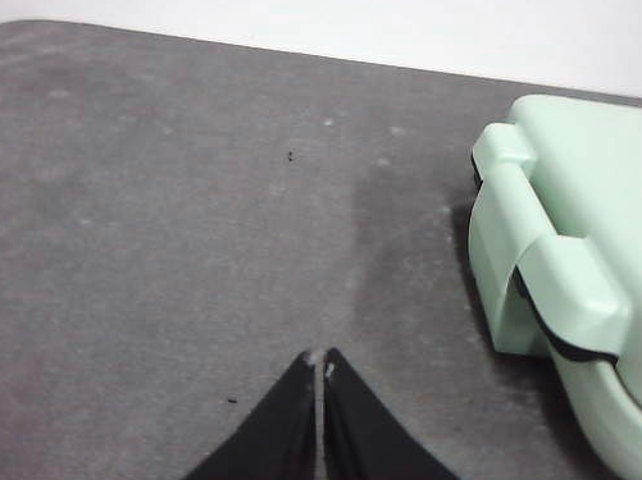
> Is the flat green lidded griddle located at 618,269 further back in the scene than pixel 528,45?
No
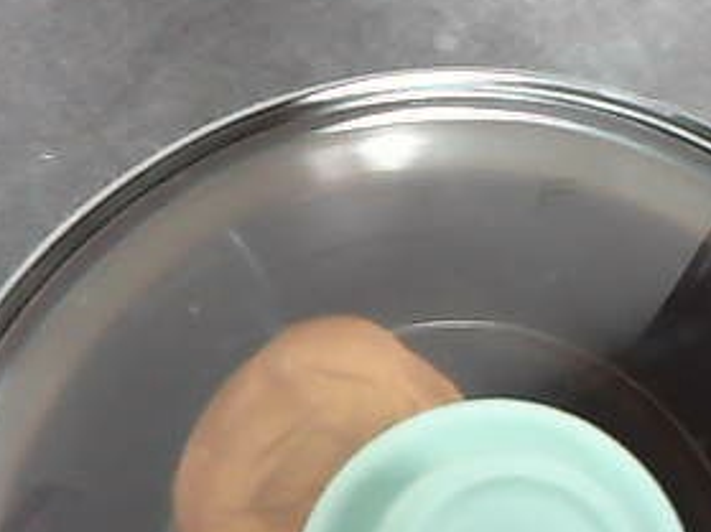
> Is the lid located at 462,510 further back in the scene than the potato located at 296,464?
No
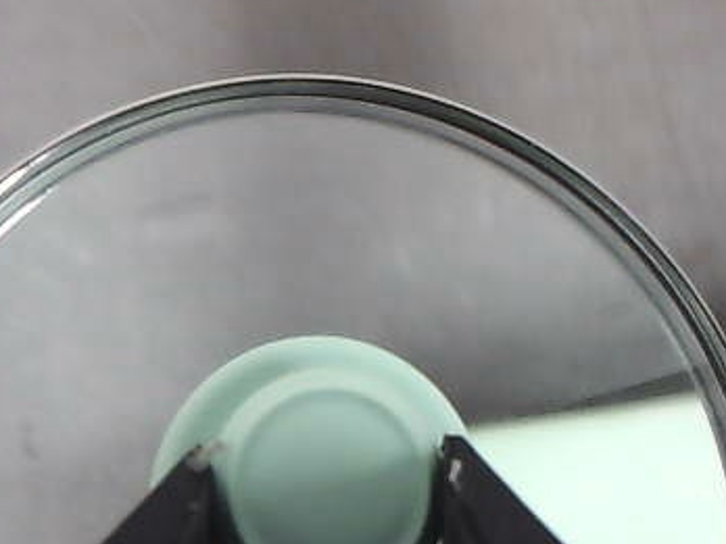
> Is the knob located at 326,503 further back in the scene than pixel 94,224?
No
